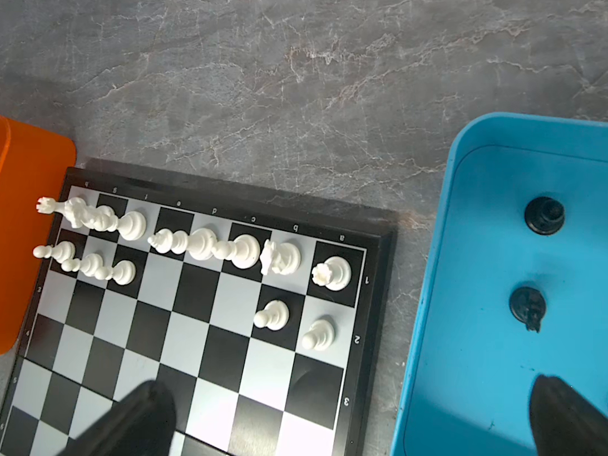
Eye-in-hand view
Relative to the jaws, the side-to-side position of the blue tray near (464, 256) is 68 millimetres to the right.
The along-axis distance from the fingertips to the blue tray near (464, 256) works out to 112 millimetres.
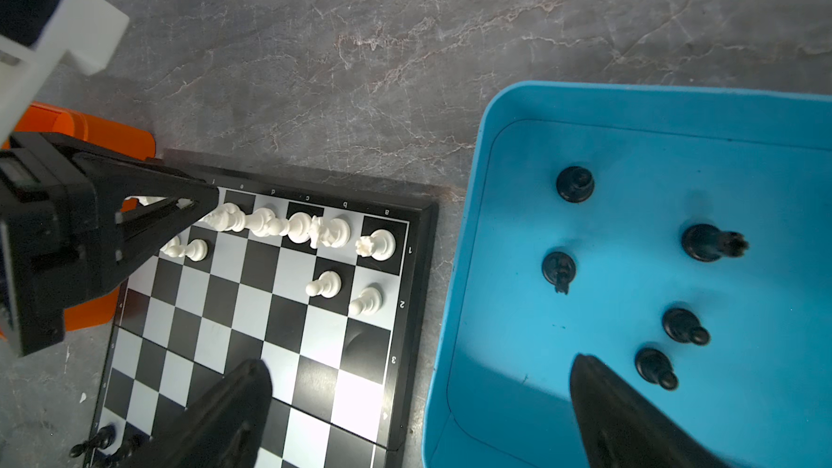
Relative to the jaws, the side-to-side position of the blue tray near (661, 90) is 100 millimetres to the right.
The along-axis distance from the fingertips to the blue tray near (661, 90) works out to 68 millimetres.
